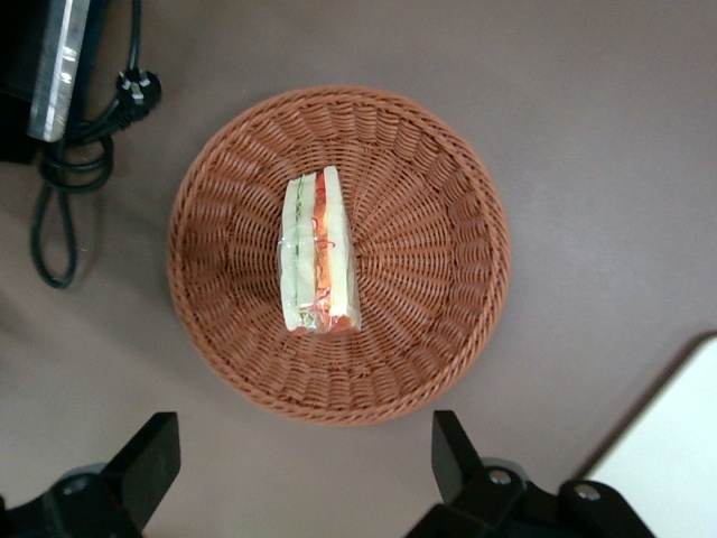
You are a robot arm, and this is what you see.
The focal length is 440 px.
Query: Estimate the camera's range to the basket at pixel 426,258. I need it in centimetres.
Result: 40.4 cm
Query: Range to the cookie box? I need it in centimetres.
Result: The camera can't see the cookie box from here.
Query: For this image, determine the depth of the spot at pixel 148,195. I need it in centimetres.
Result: 42.5 cm
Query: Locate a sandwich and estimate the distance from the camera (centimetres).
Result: 319,252, 32.9 cm
